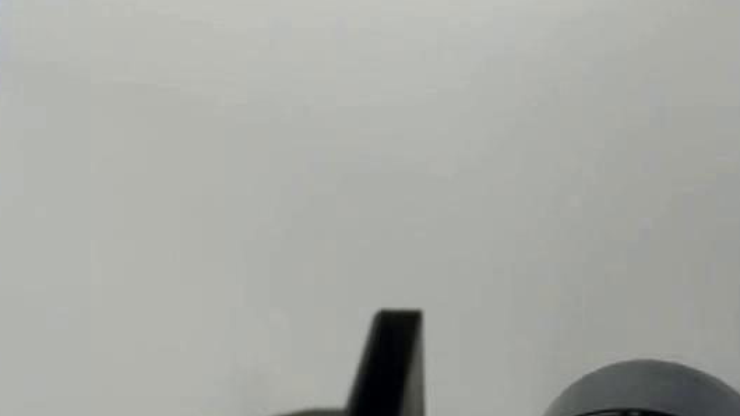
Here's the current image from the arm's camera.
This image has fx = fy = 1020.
Point (543, 91) lies at roughly 0.388 metres from the camera.
Looking through the camera, point (648, 239) is about 0.380 metres away.
A straight line from point (543, 91) to point (351, 355) would be 0.134 metres long.
Measured point to point, point (2, 226) and point (515, 391) are 0.238 metres apart.
